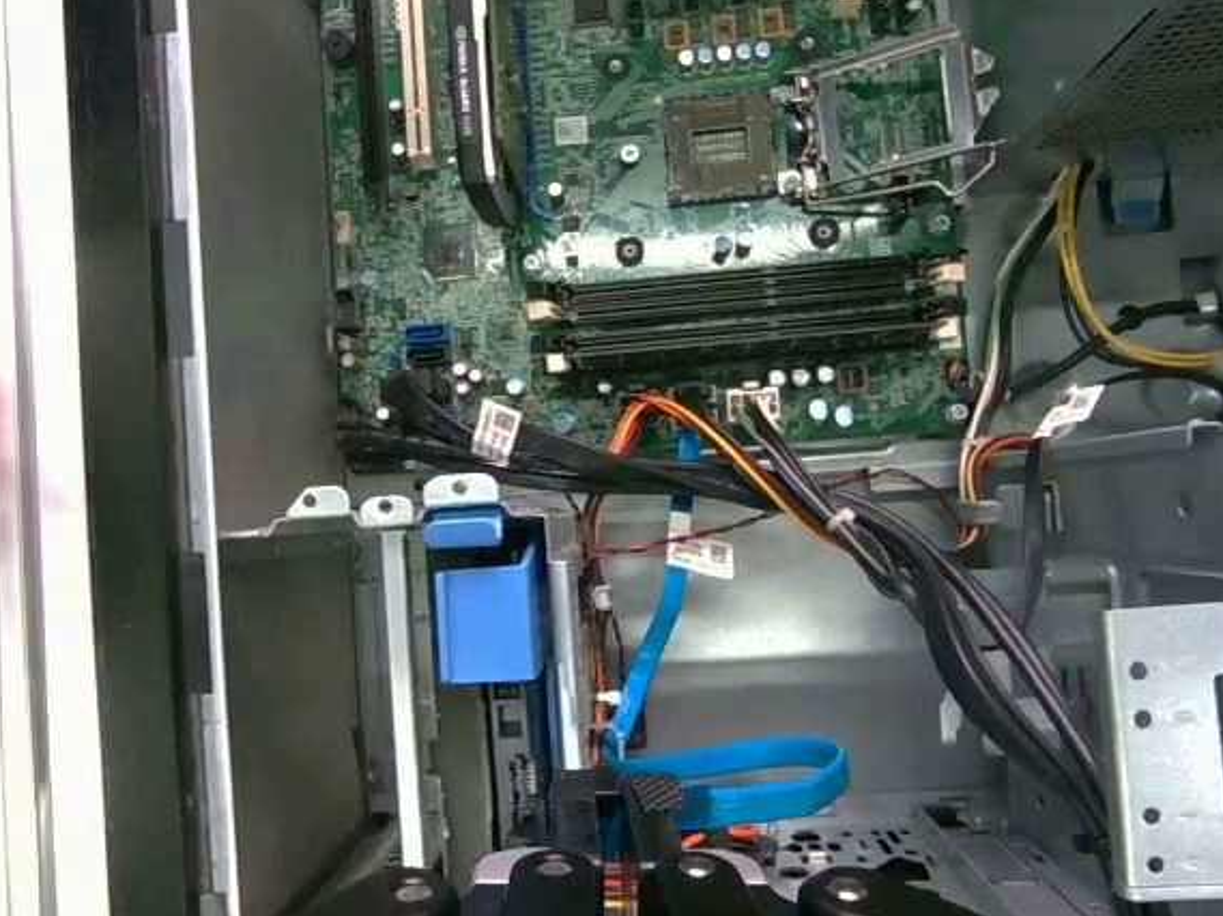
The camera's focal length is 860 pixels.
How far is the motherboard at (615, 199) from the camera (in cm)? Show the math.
True size ≈ 25.1 cm
Endpoints: (332, 199), (959, 199)
Size in pixels = 959 - 332 = 627 px
Depth = focal length · true size / size in pixels = 860 · 25.1 / 627 = 34.4 cm
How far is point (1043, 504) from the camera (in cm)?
25.8
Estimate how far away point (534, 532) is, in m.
0.210
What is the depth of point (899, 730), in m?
0.343
